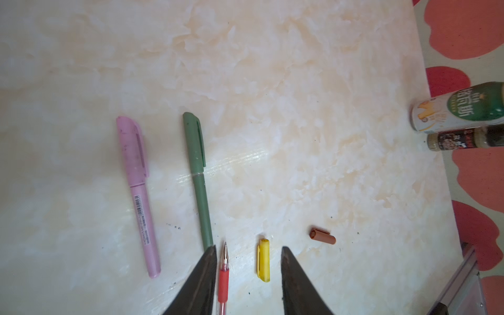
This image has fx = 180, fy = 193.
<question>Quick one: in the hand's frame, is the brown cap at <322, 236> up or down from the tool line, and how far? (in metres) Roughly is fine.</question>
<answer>0.11 m down</answer>
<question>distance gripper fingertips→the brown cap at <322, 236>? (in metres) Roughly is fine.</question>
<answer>~0.19 m</answer>
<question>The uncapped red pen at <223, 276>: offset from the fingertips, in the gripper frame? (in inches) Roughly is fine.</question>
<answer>1 in to the left, then 4 in down, then 2 in forward</answer>
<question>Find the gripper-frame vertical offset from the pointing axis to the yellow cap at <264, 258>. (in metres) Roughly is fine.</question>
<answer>0.10 m down</answer>
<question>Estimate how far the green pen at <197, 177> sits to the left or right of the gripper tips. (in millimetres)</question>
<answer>49 mm to the left</answer>
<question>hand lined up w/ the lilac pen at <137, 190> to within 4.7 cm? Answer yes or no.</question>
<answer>No</answer>
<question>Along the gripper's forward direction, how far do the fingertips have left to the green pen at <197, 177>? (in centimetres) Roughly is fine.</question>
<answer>~9 cm</answer>
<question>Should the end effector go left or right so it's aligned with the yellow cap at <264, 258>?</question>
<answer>Right</answer>
